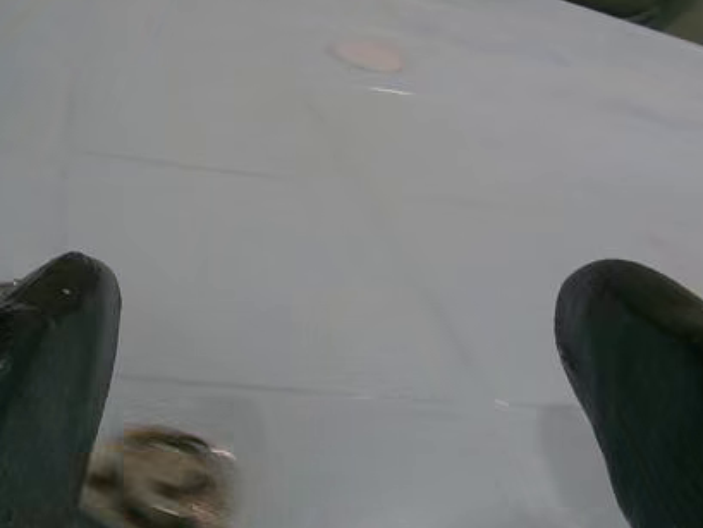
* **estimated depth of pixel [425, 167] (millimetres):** 263
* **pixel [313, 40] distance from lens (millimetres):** 376
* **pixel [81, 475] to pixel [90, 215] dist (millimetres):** 115
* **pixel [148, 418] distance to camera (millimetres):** 133
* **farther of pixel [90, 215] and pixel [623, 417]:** pixel [90, 215]
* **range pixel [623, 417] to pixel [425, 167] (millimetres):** 182
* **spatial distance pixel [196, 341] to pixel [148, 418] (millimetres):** 27
